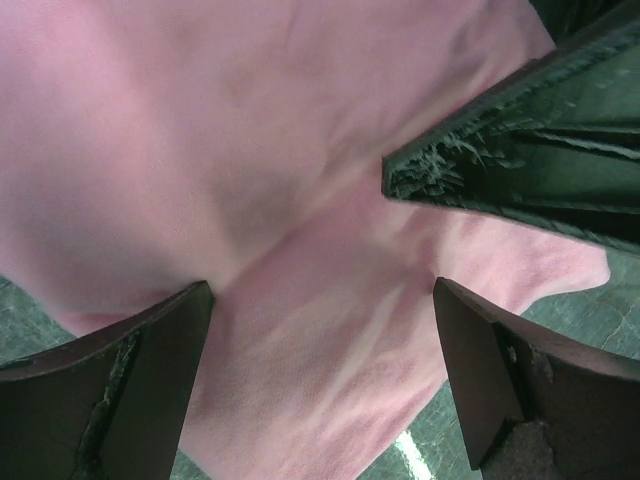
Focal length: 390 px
> What is the depth value of pixel 456,160? Measure in m.
Close to 0.10 m.
> the depth at pixel 550,420? Measure in m.
Maybe 0.07 m.
> By how much does the camera's distance to pixel 90,193 exceed its distance to pixel 91,352? Measure in m.
Depth difference is 0.03 m.
> what is distance of pixel 421,206 to the camera
Measure in m.
Estimated at 0.14 m.
> Tell me the distance from the camera to pixel 67,451. Measure in m.
Close to 0.07 m.
